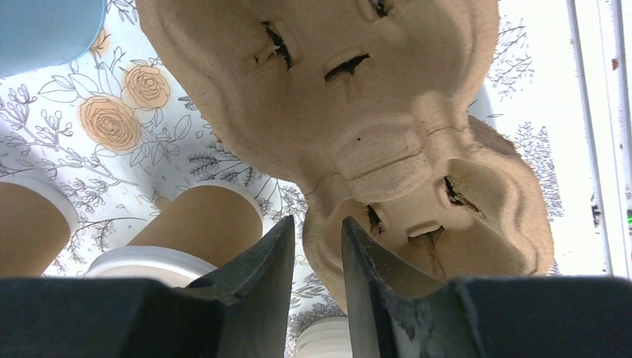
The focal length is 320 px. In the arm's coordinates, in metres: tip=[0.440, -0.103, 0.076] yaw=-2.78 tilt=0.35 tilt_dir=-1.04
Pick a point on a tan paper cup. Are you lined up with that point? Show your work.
Tan paper cup: at (38, 214)
Spot straight below the gripper: (317, 222)
Gap right in the image ~ -0.198 m
Gap up in the image ~ -0.037 m (measured in the arm's xy plane; from this camera angle, the point appears above the landing spot)
Image right, in the arm's axes = (cos(yaw), sin(yaw)) = (cos(-2.78), sin(-2.78)) = (-0.935, -0.354)
Image up, in the arm's axes = (-sin(yaw), cos(yaw)) = (0.354, -0.935)
Move = gap right * image right + gap up * image up = -0.198 * (-0.935, -0.354) + (-0.037) * (0.354, -0.935) = (0.172, 0.105) m
New position = tip + move = (0.440, -0.103) + (0.172, 0.105) = (0.612, 0.002) m
Length of the move = sqrt(0.172**2 + 0.105**2) = 0.202 m
Lined up (within 0.02 m)? 0.202 >= 0.02, so no
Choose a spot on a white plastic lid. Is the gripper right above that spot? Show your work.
White plastic lid: at (168, 265)
Spot straight below the gripper: (317, 222)
Gap right in the image ~ -0.063 m
Gap up in the image ~ -0.009 m
Image right, in the arm's axes = (cos(yaw), sin(yaw)) = (cos(-2.78), sin(-2.78)) = (-0.935, -0.354)
Image up, in the arm's axes = (-sin(yaw), cos(yaw)) = (0.354, -0.935)
Move = gap right * image right + gap up * image up = -0.063 * (-0.935, -0.354) + (-0.009) * (0.354, -0.935) = (0.056, 0.031) m
New position = tip + move = (0.440, -0.103) + (0.056, 0.031) = (0.496, -0.072) m
Length of the move = sqrt(0.056**2 + 0.031**2) = 0.064 m
Lined up (within 0.02 m)? 0.064 >= 0.02, so no
